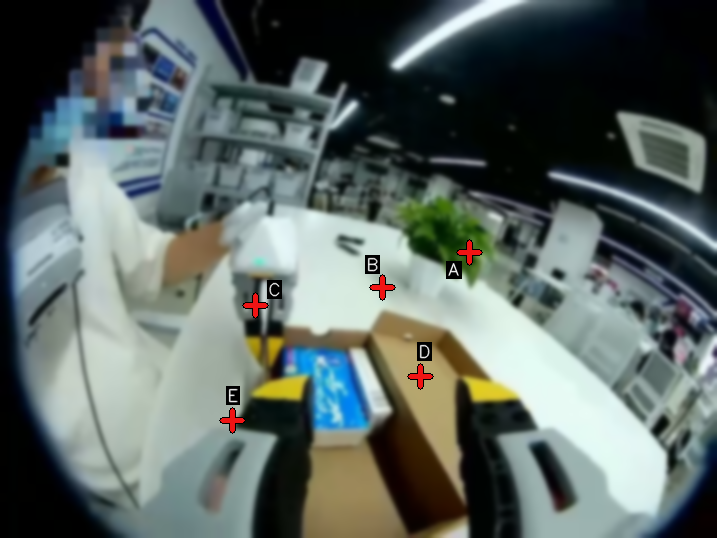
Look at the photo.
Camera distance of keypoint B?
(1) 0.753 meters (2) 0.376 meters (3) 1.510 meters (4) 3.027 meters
1
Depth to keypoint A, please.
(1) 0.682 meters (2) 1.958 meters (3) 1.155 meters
1
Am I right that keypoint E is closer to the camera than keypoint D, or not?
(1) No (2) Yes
2
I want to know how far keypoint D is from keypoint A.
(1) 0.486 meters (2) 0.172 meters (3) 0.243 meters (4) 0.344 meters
1
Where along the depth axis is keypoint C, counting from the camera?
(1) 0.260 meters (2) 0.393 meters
1
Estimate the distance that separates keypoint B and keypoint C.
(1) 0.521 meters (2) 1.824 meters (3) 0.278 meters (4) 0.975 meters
1
